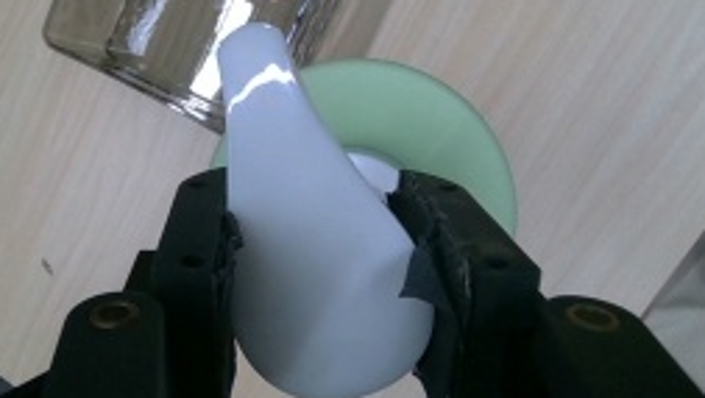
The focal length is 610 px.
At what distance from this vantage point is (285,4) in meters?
0.418

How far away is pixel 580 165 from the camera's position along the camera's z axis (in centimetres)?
41.0

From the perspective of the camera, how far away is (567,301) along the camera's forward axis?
3.07 inches

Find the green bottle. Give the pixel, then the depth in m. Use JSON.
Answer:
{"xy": [452, 129], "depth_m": 0.159}

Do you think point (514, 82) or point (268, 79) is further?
point (514, 82)

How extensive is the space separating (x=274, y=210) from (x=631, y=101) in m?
0.362

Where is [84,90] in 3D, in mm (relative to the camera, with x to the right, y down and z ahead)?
(-208, -85, 445)

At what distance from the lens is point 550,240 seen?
417 millimetres

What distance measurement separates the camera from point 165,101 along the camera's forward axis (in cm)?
36.7

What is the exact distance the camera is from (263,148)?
10.4cm

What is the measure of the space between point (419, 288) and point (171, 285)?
37 millimetres

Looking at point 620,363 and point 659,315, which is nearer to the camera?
point 620,363

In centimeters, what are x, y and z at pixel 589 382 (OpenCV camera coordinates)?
(2.3, 1.8, 6.3)

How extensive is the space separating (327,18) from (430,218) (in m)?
0.330

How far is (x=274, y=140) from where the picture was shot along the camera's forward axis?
0.105 m

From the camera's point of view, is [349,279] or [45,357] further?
[45,357]

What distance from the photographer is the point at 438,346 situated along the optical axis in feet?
0.298

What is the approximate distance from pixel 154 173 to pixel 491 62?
0.827 ft
